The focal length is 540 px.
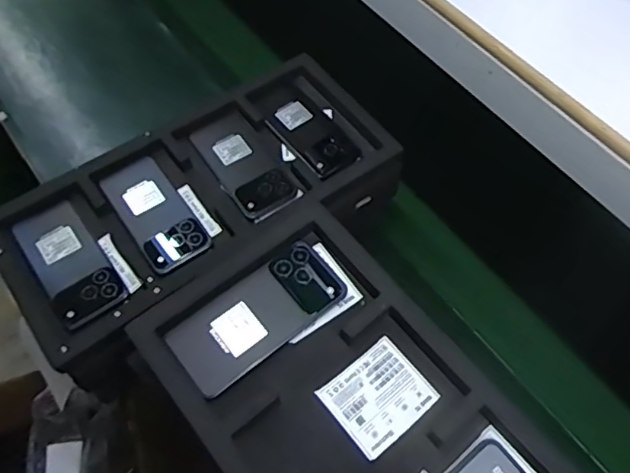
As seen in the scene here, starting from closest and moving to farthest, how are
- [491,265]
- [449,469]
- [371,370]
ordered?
[449,469] < [371,370] < [491,265]

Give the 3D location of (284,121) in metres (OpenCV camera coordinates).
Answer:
(-0.042, -0.159, 0.742)

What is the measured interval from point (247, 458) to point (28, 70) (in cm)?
91.1

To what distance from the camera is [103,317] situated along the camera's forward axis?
0.585m

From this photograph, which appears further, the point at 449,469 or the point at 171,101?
the point at 171,101

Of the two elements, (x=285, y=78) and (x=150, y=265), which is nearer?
(x=150, y=265)

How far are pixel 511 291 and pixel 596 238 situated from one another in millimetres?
151

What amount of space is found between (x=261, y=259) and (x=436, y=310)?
0.470 meters

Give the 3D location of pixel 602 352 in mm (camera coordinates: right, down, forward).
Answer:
(442, 178, 814)

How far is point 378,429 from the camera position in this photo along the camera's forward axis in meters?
0.460

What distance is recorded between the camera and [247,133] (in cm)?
72.9

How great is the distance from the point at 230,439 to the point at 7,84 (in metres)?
0.861

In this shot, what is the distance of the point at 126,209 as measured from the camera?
2.184ft

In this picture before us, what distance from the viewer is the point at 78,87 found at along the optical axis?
1011 mm

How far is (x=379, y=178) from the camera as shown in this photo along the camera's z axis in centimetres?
72.1

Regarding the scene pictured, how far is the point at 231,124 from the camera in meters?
0.732

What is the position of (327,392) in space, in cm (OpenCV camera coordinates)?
(1.1, 13.8, 47.3)

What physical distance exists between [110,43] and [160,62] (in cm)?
13.3

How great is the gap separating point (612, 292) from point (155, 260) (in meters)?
0.669

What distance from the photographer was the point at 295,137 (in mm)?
733

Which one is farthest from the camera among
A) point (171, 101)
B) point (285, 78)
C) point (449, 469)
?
point (171, 101)

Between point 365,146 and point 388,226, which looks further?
point 388,226

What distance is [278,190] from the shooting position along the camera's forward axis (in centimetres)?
68.6
